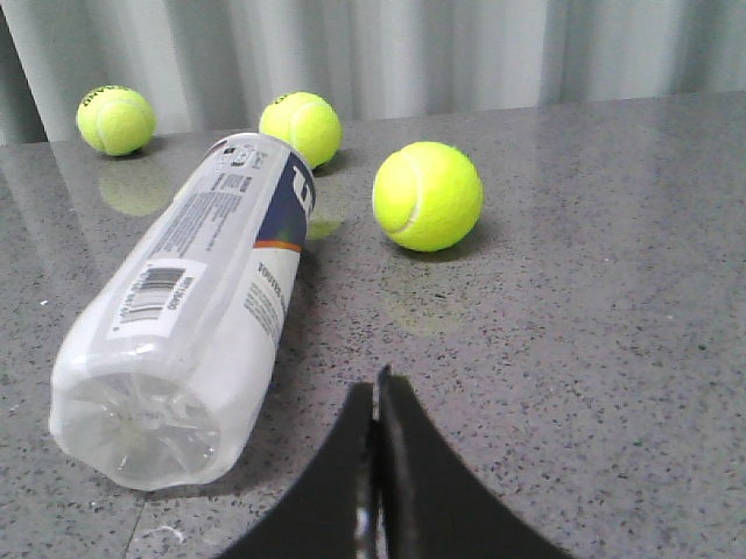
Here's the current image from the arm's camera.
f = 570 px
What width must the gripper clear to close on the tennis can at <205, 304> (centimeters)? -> around 6.9 cm
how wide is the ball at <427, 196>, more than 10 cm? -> no
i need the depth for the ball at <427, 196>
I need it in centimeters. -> around 32.3 cm
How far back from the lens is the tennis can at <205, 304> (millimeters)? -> around 205 mm
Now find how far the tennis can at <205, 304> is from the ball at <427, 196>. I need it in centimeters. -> around 15.8 cm
